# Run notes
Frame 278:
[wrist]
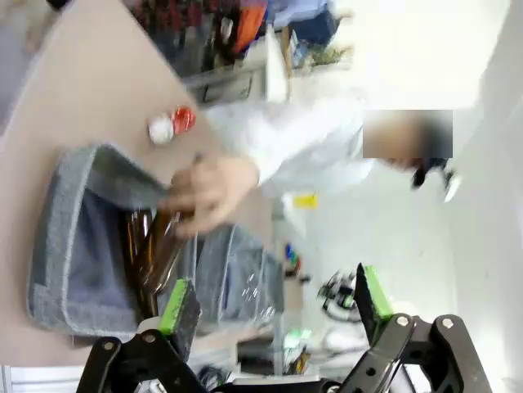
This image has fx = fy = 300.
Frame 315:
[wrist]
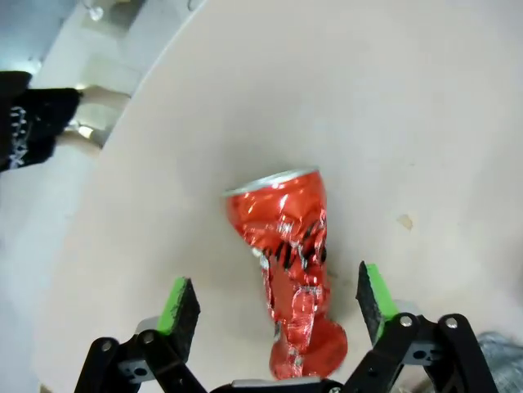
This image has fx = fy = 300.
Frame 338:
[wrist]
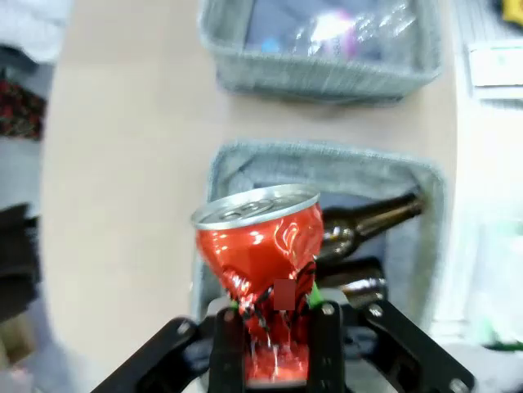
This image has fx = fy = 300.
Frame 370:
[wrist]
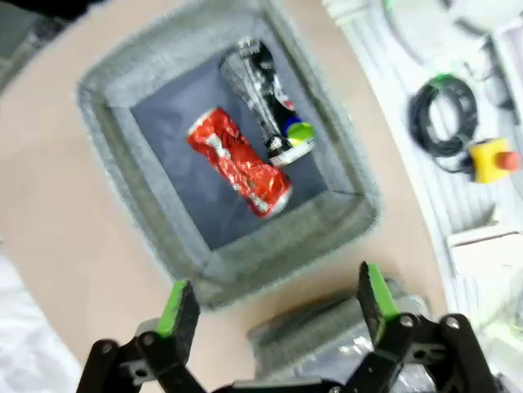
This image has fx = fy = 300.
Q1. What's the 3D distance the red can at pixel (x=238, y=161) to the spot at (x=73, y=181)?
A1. About 0.23m.

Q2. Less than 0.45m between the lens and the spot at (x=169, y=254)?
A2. yes

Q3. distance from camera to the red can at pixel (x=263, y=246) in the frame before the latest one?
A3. The red can at pixel (x=263, y=246) in the frame before the latest one sits about 0.11m away.

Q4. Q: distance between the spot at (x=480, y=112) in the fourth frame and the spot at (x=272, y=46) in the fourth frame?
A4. About 0.45m, straight-line.

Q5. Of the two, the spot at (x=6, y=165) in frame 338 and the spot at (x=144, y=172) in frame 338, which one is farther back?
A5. It would be the spot at (x=6, y=165) in frame 338.

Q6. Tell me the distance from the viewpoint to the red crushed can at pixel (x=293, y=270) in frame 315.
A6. It's roughly 0.14m from the lens.

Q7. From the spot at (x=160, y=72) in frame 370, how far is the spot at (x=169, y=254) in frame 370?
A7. About 0.21m apart.

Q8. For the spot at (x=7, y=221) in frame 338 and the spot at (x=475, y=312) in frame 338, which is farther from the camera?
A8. The spot at (x=7, y=221) in frame 338 is more distant.

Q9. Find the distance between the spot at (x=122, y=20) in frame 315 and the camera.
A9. Close to 0.98m.

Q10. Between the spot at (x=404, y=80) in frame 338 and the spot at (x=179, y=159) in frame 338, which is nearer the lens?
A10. Should be the spot at (x=404, y=80) in frame 338.

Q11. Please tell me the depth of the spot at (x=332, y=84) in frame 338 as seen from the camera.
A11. 0.25m.

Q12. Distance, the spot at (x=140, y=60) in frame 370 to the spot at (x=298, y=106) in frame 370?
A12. The distance is about 0.19m.

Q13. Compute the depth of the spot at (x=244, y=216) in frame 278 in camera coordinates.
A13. Approximately 1.03m.

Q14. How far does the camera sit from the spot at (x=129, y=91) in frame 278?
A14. 0.48m, roughly.

